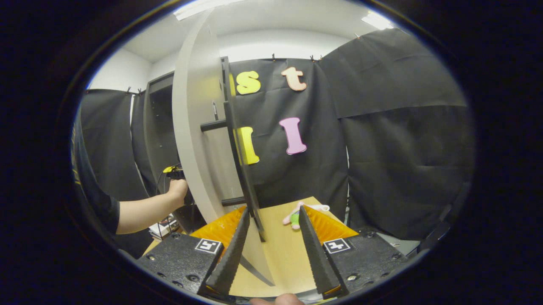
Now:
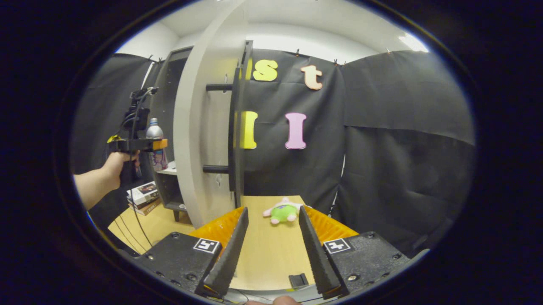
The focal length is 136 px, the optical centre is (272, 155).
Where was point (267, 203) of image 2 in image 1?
[284, 210]
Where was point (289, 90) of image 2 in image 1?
[276, 96]
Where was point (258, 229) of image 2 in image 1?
[282, 237]
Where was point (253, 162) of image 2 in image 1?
[260, 175]
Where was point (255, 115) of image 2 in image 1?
[250, 129]
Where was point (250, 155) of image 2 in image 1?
[256, 169]
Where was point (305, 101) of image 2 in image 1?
[294, 104]
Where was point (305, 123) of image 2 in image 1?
[299, 125]
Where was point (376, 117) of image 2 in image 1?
[366, 103]
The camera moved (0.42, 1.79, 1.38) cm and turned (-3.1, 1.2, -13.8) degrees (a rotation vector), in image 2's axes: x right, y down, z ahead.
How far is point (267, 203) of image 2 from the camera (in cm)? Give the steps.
In image 1: (284, 210)
Lens distortion: too large to triangulate
Estimated depth ~ 73.1 cm
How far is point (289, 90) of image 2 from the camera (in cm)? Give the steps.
In image 1: (276, 96)
Lens distortion: too large to triangulate
Estimated depth ~ 91.9 cm
